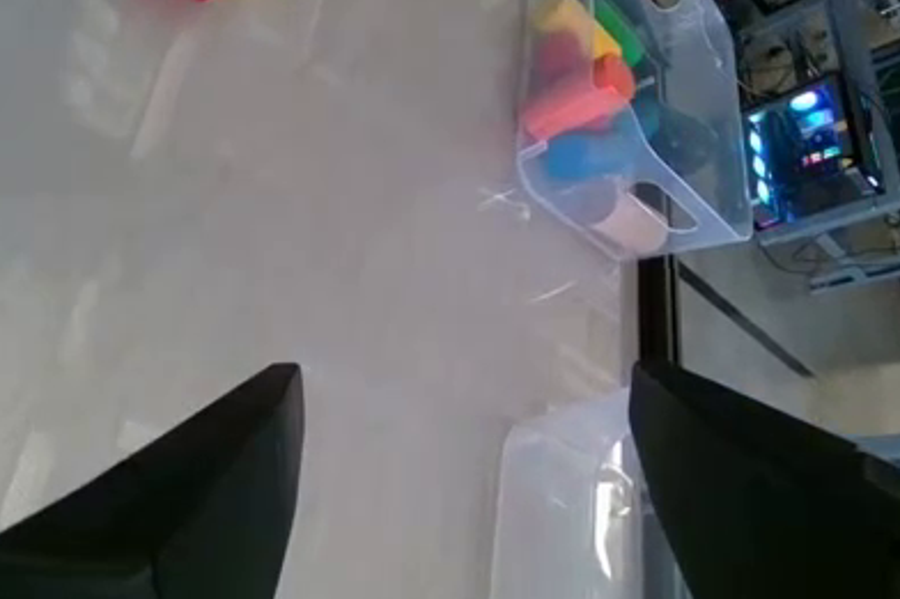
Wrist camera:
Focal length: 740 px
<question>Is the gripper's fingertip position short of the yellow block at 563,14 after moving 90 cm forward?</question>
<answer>no</answer>
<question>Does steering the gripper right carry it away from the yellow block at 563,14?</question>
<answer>no</answer>
